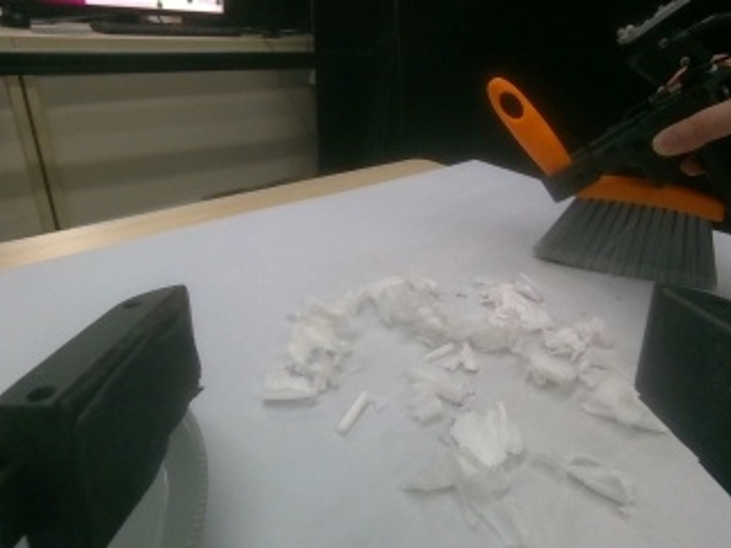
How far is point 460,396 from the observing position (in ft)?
0.887

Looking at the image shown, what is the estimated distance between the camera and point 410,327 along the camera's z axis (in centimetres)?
32.6

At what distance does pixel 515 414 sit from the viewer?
26.1 cm

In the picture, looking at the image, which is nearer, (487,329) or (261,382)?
(261,382)

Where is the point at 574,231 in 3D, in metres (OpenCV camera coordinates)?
(0.203, -0.041, 0.479)

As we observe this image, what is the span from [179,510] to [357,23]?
4.852 feet

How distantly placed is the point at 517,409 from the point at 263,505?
0.139m

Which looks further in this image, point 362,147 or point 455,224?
point 362,147

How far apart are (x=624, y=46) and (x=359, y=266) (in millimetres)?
249

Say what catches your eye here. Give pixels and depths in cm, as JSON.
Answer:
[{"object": "paper scraps", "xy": [455, 366], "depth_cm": 29.4}, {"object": "brush", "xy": [624, 224], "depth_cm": 49.9}]

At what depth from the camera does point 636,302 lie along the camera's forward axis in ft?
1.235

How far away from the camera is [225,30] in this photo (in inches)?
62.02

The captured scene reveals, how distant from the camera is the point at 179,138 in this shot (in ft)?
4.949

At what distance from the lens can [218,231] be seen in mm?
439

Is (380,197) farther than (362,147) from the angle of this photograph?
No

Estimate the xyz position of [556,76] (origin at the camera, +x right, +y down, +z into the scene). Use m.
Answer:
(0.385, -0.399, 0.994)

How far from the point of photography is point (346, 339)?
0.310 meters

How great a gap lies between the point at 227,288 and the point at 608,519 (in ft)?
0.872
